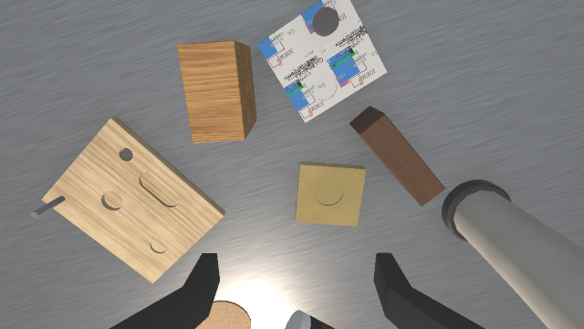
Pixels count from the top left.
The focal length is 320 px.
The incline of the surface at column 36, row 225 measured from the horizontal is 0 deg.
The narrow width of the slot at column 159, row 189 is 2.7 cm.
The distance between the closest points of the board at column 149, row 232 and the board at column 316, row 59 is 17.1 cm.
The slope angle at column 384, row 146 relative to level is 0 deg.
